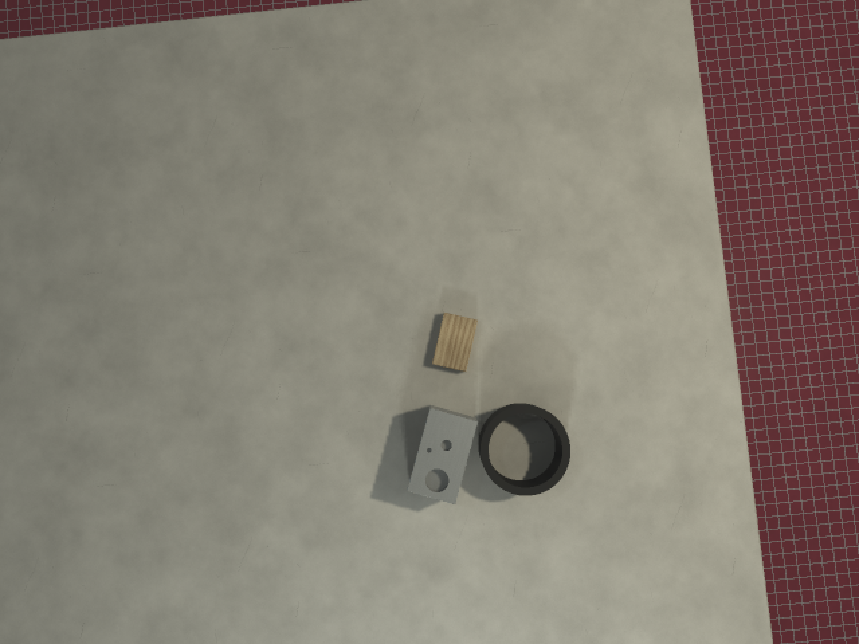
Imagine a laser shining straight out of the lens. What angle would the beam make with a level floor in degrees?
86 deg
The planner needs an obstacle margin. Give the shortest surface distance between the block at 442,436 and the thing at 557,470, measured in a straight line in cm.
1 centimeter
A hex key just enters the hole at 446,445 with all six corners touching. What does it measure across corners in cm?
1 centimeter
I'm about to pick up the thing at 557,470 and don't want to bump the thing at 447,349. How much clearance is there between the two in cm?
5 centimeters
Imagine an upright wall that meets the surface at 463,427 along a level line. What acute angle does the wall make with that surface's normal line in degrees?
1 deg
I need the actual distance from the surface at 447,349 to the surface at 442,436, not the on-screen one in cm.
10 centimeters
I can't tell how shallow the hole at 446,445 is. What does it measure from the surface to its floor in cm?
1 centimeter
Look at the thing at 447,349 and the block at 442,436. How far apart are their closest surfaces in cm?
4 centimeters
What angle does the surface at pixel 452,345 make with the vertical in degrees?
90 deg
